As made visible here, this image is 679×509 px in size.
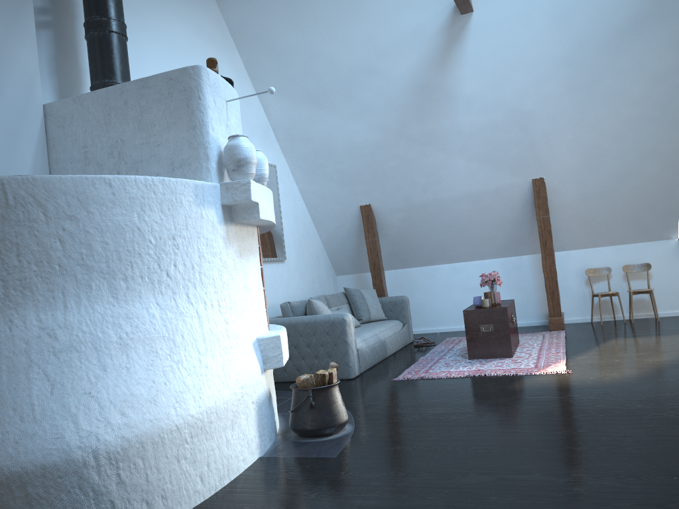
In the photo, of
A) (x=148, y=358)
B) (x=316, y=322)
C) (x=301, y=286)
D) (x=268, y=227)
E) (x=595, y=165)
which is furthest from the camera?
(x=301, y=286)

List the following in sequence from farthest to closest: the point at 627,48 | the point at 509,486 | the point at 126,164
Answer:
the point at 627,48, the point at 126,164, the point at 509,486

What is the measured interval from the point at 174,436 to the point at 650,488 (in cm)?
200

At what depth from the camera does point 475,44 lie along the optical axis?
6.21m

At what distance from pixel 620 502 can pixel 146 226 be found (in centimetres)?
242

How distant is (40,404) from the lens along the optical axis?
2371mm

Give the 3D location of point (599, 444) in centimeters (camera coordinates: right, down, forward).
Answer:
(130, 95, 293)

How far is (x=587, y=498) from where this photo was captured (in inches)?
91.5

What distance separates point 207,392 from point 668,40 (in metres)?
5.61

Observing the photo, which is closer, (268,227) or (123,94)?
(123,94)

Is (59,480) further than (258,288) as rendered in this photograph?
No

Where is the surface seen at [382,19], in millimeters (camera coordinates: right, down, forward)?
(453, -2492, 6235)

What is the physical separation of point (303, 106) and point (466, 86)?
1.94m

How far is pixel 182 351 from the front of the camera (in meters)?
2.91

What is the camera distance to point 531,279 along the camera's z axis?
25.9 ft

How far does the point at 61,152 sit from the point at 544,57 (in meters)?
4.80

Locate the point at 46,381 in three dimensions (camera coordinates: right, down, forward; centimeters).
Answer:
(-122, 53, 245)

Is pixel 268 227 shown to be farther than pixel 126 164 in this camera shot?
Yes

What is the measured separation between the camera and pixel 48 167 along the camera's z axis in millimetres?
3825

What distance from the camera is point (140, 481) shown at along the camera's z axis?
246cm

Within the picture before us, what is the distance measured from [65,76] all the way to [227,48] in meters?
2.61

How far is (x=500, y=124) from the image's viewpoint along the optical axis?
676 cm

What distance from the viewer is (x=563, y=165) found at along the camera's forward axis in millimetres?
6934
